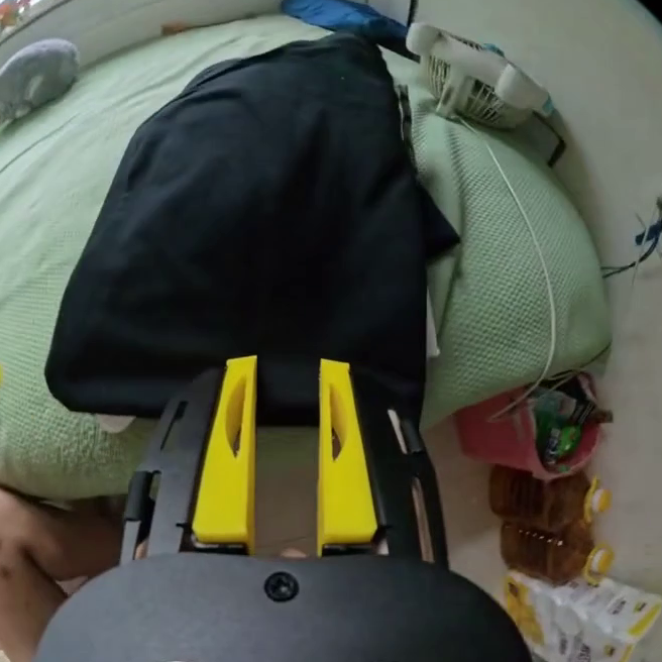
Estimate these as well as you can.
Query: Find the distance between point (447,217) and the camera.
(A) 13.4 centimeters (B) 28.6 centimeters
Result: B
Query: How far off is point (356,144) from whoever took this picture?
(A) 2.4 centimeters (B) 21.2 centimeters (C) 10.3 centimeters (D) 5.0 centimeters
Result: B
Query: Need to know the nearer one: point (472,507) or point (339,161).
(A) point (339,161) (B) point (472,507)
Result: A
